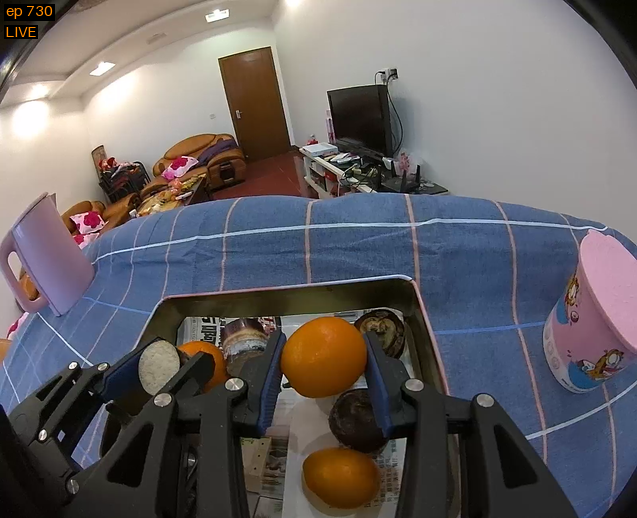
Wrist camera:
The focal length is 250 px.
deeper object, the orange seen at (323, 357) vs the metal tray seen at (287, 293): The metal tray
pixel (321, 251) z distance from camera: 20.4 centimeters
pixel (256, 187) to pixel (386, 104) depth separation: 170.3 centimeters
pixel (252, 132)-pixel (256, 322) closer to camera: Pixel (256, 322)
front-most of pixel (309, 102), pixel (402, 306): Pixel (402, 306)
